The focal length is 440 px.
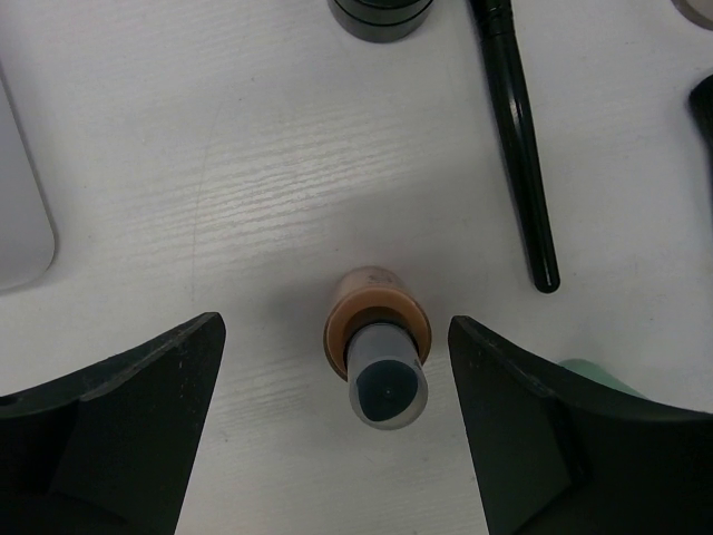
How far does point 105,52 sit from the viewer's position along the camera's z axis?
0.581ft

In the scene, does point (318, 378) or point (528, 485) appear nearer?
point (528, 485)

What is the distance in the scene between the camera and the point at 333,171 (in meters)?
0.185

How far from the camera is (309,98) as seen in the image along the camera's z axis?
0.592ft

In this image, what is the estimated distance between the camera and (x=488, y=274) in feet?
0.629

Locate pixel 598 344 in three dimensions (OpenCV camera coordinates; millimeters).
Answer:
(112, 32, 197)

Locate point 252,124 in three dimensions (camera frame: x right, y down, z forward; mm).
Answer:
(-42, -63, 182)

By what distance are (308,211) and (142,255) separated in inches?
2.96

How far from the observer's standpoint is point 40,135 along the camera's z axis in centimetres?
18.1

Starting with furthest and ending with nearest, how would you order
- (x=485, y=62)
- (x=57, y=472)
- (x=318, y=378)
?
1. (x=318, y=378)
2. (x=485, y=62)
3. (x=57, y=472)

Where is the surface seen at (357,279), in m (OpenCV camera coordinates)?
(0.002, 0.002, 0.179)

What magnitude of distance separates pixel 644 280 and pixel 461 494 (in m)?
0.130

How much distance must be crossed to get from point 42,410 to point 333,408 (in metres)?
0.144

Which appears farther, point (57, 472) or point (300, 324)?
point (300, 324)

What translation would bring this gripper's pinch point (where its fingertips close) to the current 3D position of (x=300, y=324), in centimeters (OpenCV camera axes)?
(-1.8, 0.5, 4.5)

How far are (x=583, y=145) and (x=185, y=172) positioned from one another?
6.69 inches

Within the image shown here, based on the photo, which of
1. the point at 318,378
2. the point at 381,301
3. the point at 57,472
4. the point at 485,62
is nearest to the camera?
the point at 57,472

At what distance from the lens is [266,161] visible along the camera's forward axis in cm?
18.4

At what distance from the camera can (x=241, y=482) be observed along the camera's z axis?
0.204 m

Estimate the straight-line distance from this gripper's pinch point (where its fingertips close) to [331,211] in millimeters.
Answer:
58

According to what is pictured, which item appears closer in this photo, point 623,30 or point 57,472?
point 57,472

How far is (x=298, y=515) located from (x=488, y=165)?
184 millimetres

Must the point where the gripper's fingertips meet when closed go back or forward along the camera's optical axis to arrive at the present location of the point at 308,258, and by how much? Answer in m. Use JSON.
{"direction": "forward", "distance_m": 0.040}

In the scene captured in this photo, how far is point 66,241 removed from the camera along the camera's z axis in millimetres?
188

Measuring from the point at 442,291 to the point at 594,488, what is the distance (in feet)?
0.434

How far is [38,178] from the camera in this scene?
184 mm

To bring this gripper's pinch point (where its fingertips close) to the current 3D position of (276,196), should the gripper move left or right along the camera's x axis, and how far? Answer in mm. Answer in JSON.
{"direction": "left", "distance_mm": 27}
